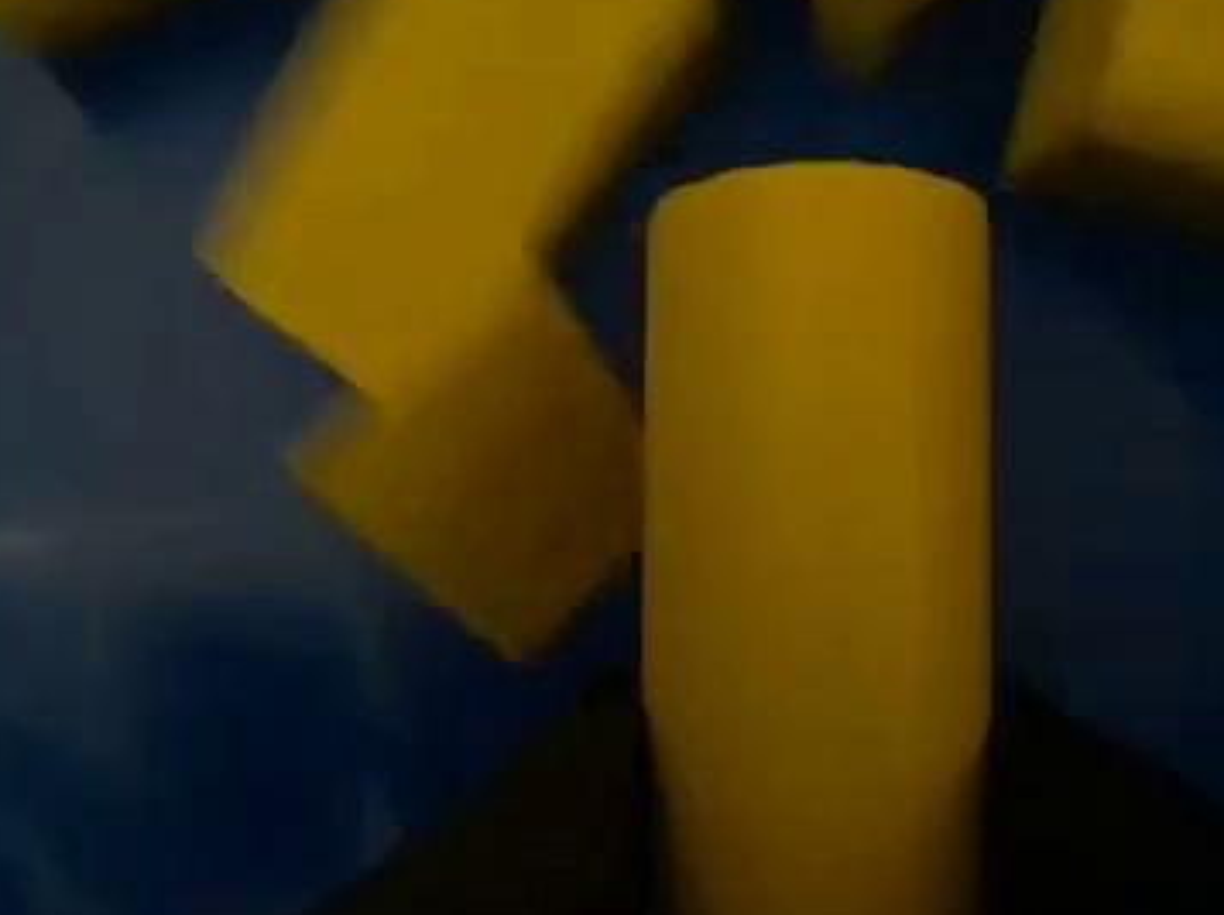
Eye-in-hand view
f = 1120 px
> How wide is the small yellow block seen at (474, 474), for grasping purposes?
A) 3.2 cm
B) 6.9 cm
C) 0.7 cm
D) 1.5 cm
A
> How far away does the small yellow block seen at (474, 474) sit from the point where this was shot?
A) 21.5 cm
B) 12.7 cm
B
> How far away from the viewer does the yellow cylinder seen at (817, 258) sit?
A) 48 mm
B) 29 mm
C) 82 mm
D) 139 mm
C
